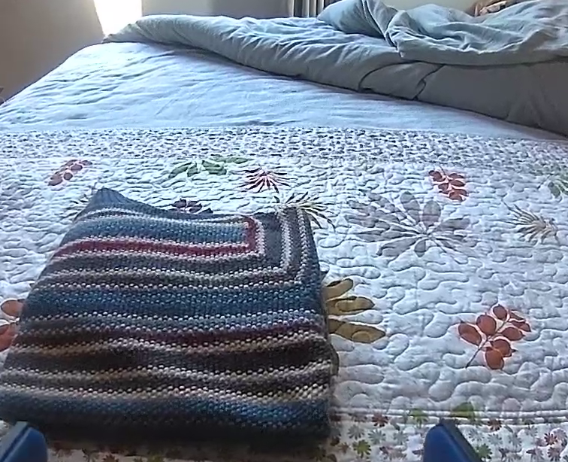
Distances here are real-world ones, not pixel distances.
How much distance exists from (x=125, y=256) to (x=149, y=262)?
0.88 inches

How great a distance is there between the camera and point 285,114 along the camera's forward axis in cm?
99.0

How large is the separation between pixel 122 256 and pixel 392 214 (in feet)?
1.161

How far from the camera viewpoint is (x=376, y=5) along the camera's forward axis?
125.2 cm

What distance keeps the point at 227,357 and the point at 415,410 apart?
0.155 meters

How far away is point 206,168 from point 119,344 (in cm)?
45.8

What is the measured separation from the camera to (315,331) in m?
0.309

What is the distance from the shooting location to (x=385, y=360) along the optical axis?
14.55 inches

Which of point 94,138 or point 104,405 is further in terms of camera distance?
point 94,138

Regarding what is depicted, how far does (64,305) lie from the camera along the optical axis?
0.323 metres

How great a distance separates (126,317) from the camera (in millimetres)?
316

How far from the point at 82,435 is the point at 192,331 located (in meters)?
0.118

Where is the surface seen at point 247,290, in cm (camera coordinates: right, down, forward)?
(-2.7, 4.4, 34.4)

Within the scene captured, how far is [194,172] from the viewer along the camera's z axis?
70.9cm

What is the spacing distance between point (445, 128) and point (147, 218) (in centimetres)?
70.9

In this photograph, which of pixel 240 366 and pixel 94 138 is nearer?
pixel 240 366

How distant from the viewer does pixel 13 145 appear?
2.789 ft

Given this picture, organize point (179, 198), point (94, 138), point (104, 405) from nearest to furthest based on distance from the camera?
point (104, 405) < point (179, 198) < point (94, 138)

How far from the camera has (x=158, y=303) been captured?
13.01 inches

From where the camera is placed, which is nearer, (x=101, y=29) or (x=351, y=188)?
(x=351, y=188)

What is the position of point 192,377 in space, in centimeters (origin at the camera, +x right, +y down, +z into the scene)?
(-5.9, 9.5, 28.6)

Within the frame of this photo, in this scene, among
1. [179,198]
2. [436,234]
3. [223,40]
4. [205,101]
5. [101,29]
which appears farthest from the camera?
[101,29]

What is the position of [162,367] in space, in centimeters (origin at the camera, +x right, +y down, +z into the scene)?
(-8.1, 9.0, 29.0)
